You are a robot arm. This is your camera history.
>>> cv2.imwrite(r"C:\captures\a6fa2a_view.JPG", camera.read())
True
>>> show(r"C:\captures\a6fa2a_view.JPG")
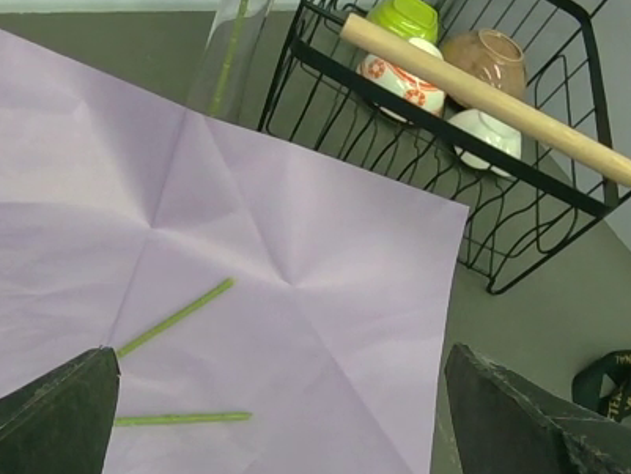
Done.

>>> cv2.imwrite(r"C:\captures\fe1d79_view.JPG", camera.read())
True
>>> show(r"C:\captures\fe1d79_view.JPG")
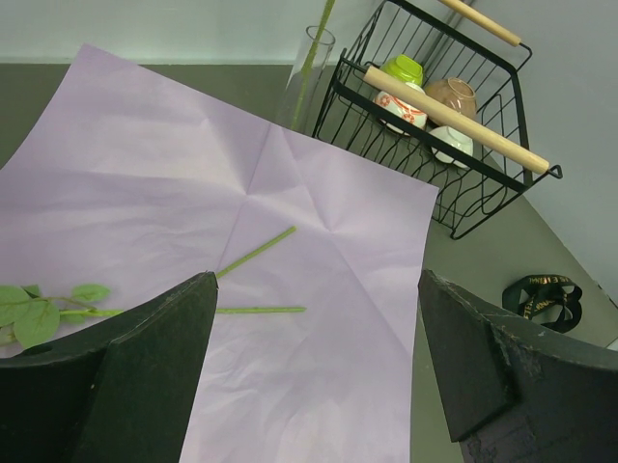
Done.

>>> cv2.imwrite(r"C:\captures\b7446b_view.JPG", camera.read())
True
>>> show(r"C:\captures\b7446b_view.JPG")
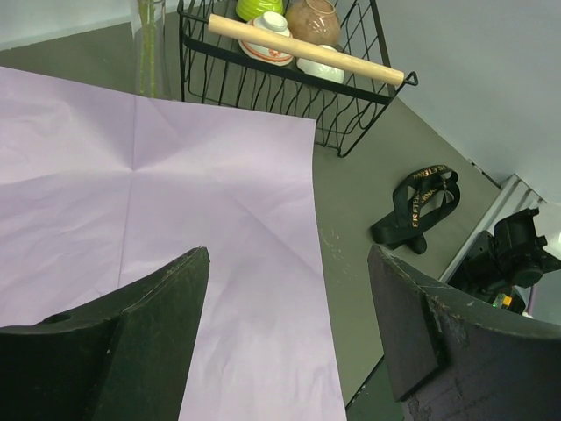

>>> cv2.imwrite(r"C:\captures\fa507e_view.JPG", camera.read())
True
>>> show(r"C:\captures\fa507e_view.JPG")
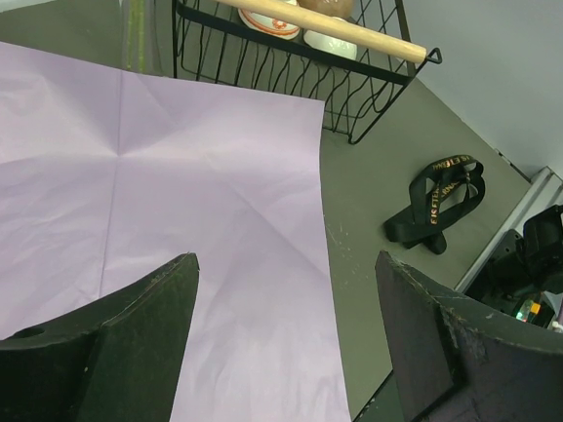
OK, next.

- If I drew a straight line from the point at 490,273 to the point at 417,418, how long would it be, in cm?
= 52.2
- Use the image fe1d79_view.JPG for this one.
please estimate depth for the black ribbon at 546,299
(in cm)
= 60.7
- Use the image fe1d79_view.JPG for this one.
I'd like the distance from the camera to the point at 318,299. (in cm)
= 47.7
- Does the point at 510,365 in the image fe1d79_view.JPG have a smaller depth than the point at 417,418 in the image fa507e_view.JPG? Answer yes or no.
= Yes.
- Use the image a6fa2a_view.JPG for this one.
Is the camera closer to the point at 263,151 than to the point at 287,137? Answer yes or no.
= Yes.
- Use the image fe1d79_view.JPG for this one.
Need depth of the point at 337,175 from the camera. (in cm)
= 52.7
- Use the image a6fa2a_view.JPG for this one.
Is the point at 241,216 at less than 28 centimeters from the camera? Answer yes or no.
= No.
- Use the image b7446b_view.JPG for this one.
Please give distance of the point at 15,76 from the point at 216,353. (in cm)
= 41.6
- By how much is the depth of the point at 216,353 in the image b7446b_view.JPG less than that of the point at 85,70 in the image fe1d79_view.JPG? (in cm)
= 8.0
